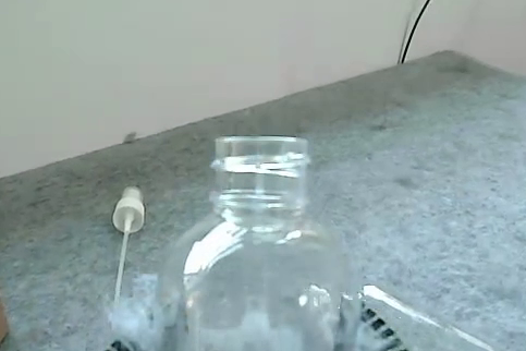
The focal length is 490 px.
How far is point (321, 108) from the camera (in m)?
0.547
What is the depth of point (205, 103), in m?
0.528
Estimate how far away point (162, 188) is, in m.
0.423
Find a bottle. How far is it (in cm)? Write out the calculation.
Position in the image: (258, 309)
Opposite edges: (158, 316), (357, 322)
Span in pixels = √((357 − 158)² + (322 − 316)²) = 199 px
Actual span ≈ 4.4 cm
Distance = focal length × actual span ÷ span in pixels = 490 × 4.4 ÷ 199 = 10.8 cm
